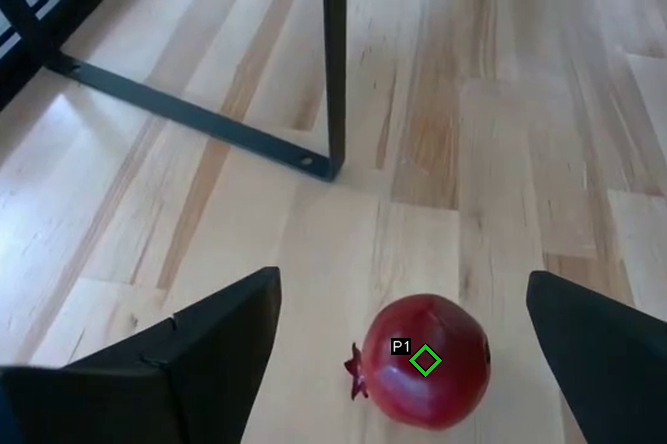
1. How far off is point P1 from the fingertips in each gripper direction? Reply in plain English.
About 8 millimeters to the right, 33 millimeters down and 14 millimeters forward.
